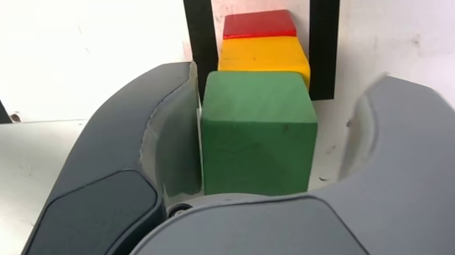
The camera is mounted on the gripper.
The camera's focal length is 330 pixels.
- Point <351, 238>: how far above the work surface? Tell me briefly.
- It's 0.177 m up.
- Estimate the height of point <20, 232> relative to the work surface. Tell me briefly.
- Its height is 0.000 m.
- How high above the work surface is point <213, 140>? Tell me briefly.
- It's 0.123 m up.
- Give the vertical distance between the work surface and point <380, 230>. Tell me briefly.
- It's 0.175 m up.
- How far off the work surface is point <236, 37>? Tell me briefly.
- Its height is 0.040 m.
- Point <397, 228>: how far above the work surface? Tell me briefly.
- It's 0.174 m up.
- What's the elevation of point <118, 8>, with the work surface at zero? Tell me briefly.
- Its height is 0.000 m.
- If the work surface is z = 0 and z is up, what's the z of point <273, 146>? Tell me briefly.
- It's 0.124 m up.
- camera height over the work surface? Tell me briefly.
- The camera is at 0.213 m.
